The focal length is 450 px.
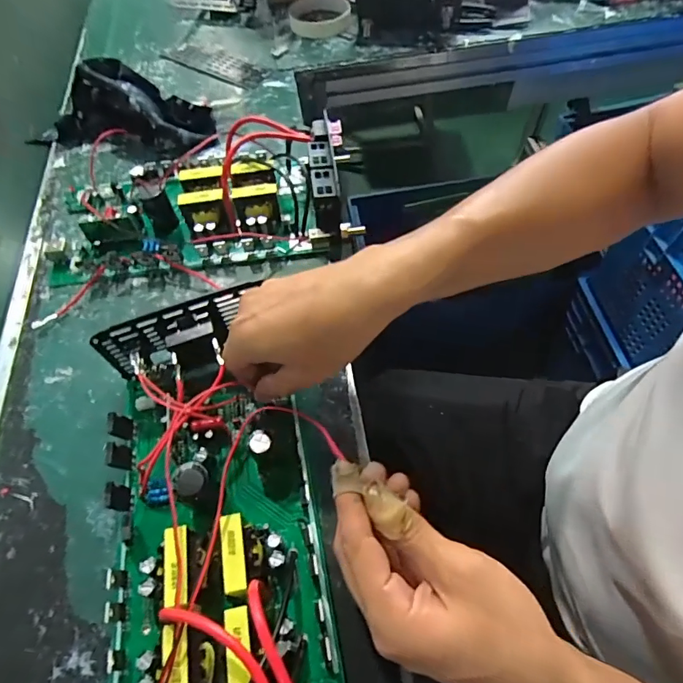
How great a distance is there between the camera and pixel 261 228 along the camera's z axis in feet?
1.336

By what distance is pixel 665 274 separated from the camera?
70.3cm

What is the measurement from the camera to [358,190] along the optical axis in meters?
1.534

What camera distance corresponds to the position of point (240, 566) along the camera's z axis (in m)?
0.250

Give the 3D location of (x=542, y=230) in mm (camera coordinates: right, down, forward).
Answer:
(129, -71, 286)

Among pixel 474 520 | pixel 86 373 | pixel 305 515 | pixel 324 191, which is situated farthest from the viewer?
pixel 474 520

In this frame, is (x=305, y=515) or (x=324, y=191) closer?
(x=305, y=515)

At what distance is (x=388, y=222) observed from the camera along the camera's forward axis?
108.2 centimetres

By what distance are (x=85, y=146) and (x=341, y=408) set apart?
423 mm

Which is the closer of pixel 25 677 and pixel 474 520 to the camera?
pixel 25 677

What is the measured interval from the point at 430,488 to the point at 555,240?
28.6 cm

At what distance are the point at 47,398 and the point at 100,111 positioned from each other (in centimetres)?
33.8

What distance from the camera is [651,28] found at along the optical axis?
600 mm

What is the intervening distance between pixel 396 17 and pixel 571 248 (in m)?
0.462

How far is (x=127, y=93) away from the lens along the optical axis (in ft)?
1.498

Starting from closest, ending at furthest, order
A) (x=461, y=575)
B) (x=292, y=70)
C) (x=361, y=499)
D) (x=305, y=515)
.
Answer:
(x=461, y=575) < (x=361, y=499) < (x=305, y=515) < (x=292, y=70)

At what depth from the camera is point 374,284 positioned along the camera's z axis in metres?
0.251

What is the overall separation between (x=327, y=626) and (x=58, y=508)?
0.199 metres

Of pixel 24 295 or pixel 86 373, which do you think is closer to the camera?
pixel 86 373

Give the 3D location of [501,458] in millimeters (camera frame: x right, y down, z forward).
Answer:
(164, 121, 459)

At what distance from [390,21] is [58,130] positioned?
43.6 centimetres

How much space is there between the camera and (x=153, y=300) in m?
0.394

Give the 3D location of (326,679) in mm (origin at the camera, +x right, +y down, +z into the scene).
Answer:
(-8, 188, 248)
